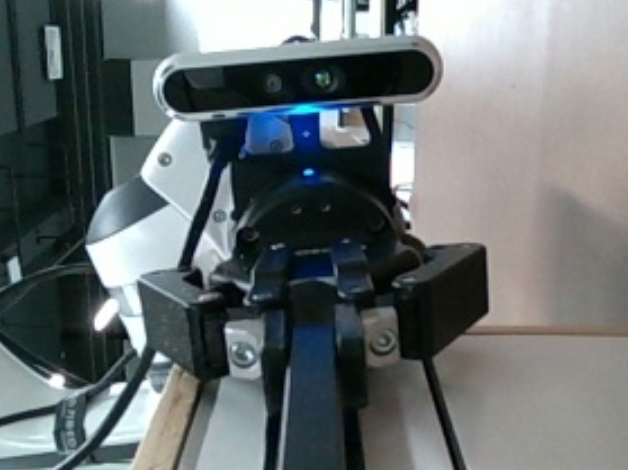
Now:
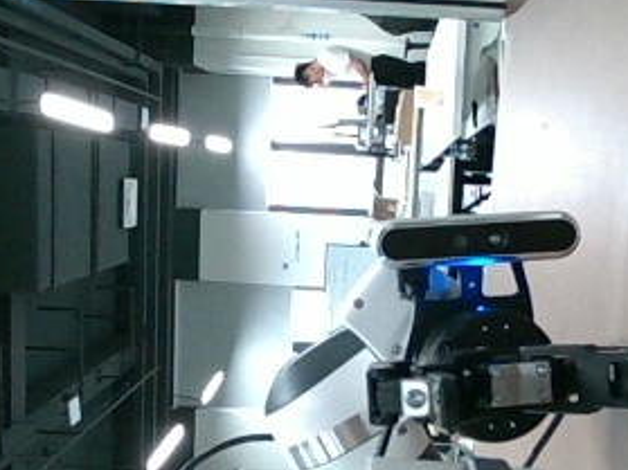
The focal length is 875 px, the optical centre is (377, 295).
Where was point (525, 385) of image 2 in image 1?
moved
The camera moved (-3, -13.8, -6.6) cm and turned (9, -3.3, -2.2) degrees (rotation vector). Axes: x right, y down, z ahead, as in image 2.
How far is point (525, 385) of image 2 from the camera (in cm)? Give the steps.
Match in image 1: it moved, so can't triangulate
Depth ≈ 35.4 cm
